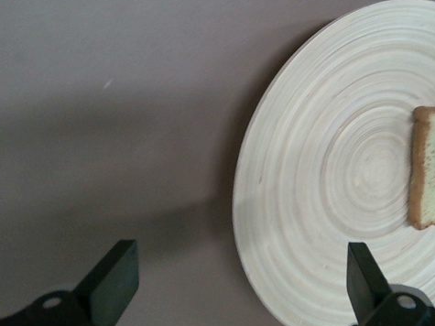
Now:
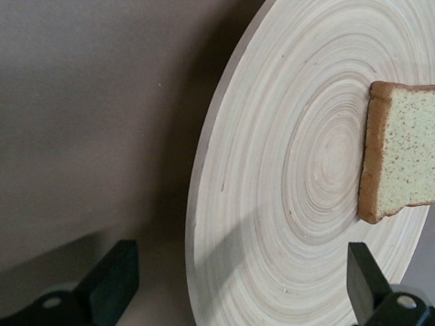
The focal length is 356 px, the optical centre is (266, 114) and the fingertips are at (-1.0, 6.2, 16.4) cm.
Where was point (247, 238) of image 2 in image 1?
[286, 219]
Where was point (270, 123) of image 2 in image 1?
[303, 140]
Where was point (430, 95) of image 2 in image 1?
out of view
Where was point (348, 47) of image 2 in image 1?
[381, 81]
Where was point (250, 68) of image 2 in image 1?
[275, 105]
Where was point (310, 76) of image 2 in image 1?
[342, 106]
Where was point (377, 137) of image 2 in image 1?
[418, 155]
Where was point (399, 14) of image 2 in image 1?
out of view
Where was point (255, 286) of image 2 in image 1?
[295, 254]
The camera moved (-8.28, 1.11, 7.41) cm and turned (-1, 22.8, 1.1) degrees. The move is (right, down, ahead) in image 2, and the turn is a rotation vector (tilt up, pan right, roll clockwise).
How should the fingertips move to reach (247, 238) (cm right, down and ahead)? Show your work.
Same point in image 1: (286, 219)
Lens distortion: small
Corrected for the turn = (286, 219) rotated by (1, -22.8, -1.1) degrees = (142, 219)
Disparity in x = 142 − 247 = -105 px
Pixels from centre = 142 − 266 = -124 px
Depth = (focal length × move right − pixels from centre × move ahead) / disparity = (356 × (-8.28) − (-124) × 7.41) / (-105) = (-2947.68 − (-918.84)) / (-105) = -2028.84 / (-105) = 19.3 cm
Right of the camera = (x − centre x) × depth / focal length = (247 − 266) × 19.3 / 356 = -1.0 cm
Down from the camera = (y − centre y) × depth / focal length = (238 − 114) × 19.3 / 356 = 6.7 cm
Offset = (right, down, depth) − fingertips = (-1.0, 6.7, 19.3) − (-1.0, 6.2, 16.4) = (0.0, 0.5, 2.9) cm
Is that point where the fingertips would close? no
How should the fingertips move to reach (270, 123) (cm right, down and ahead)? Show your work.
Same point in image 1: (303, 140)
Lens distortion: small
Corrected for the turn = (303, 140) rotated by (1, -22.8, -1.1) degrees = (159, 135)
Disparity in x = 159 − 270 = -111 px
Pixels from centre = 159 − 266 = -107 px
Depth = (focal length × move right − pixels from centre × move ahead) / disparity = (356 × (-8.28) − (-107) × 7.41) / (-111) = (-2947.68 − (-792.87)) / (-111) = -2154.81 / (-111) = 19.4 cm
Right of the camera = (x − centre x) × depth / focal length = (270 − 266) × 19.4 / 356 = 0.2 cm
Down from the camera = (y − centre y) × depth / focal length = (123 − 114) × 19.4 / 356 = 0.5 cm
Offset = (right, down, depth) − fingertips = (0.2, 0.5, 19.4) − (-1.0, 6.2, 16.4) = (1.2, -5.7, 3.0) cm
Is that point where the fingertips would close? no
